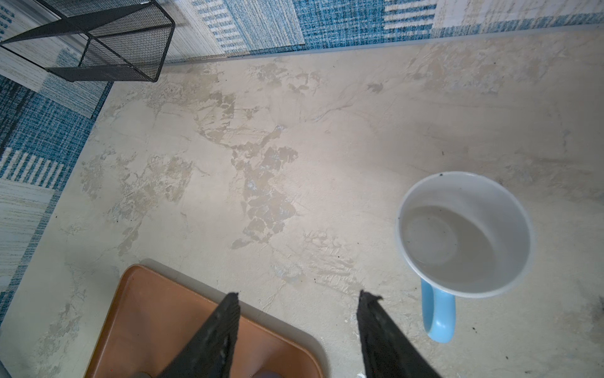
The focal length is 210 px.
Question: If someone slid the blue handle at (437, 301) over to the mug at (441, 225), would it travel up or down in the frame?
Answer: Up.

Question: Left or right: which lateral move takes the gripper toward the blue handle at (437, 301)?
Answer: Right.

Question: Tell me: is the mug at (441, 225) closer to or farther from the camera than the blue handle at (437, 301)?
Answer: Farther.

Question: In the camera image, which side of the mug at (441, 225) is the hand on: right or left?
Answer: Left.

